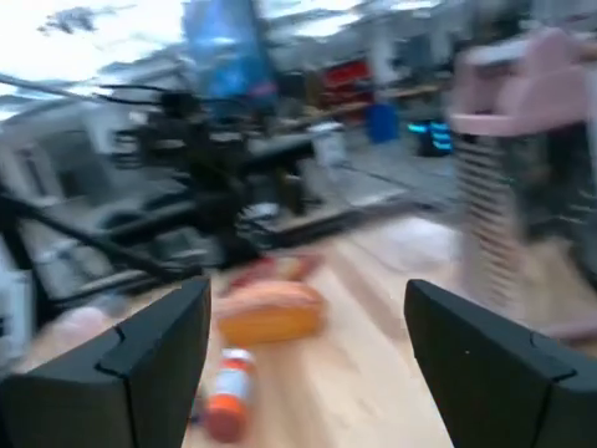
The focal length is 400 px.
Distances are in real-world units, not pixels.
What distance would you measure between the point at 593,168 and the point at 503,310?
0.139 m

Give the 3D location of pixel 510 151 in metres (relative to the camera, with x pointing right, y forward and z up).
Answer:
(0.168, 0.332, 0.058)

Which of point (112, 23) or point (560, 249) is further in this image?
point (112, 23)

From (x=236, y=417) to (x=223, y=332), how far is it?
0.156m

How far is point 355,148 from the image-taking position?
16.385 feet

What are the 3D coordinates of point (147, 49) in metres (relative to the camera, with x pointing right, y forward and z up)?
(-1.054, 2.742, 1.217)

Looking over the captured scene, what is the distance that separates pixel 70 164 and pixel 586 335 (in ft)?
10.706

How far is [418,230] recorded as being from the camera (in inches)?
27.31

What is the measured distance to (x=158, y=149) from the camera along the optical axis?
0.561 m

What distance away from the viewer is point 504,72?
373 millimetres

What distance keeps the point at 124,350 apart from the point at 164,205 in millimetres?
1131

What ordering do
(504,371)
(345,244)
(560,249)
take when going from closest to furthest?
(504,371)
(560,249)
(345,244)

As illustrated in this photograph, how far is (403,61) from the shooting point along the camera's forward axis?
4.879 meters

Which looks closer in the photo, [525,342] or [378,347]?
[525,342]

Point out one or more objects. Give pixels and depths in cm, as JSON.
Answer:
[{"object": "roll", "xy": [271, 310], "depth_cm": 45.7}]

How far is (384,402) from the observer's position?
0.347 meters

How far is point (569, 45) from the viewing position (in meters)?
0.306

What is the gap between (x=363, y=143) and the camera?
5.003 metres
